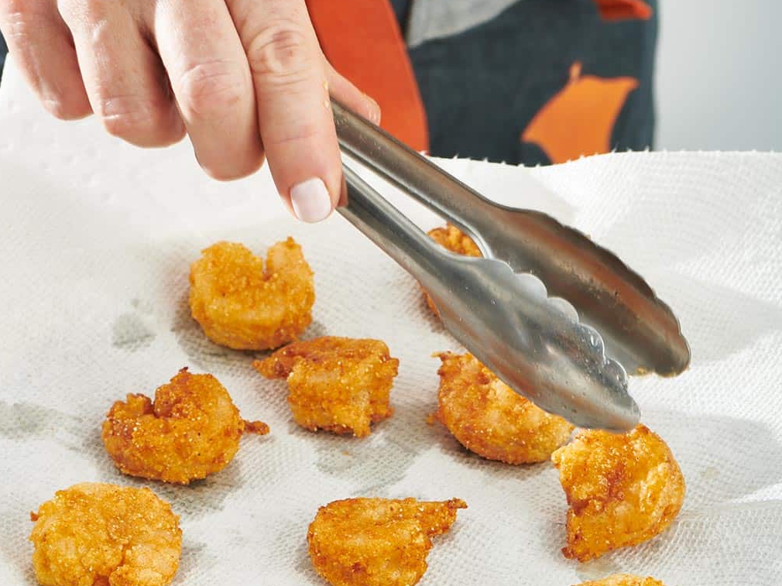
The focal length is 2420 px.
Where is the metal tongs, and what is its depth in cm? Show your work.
Location: (518, 286)
Opposite edges: (334, 119), (670, 375)
Span in the image = √((670 - 334)² + (375 - 119)²) = 422 px
Real span ≈ 13.3 cm
Distance = focal length × real span / span in the image = 2420 × 13.3 / 422 = 76.3 cm
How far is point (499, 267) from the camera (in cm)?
76.4
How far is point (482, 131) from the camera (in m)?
1.110
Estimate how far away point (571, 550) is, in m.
0.746
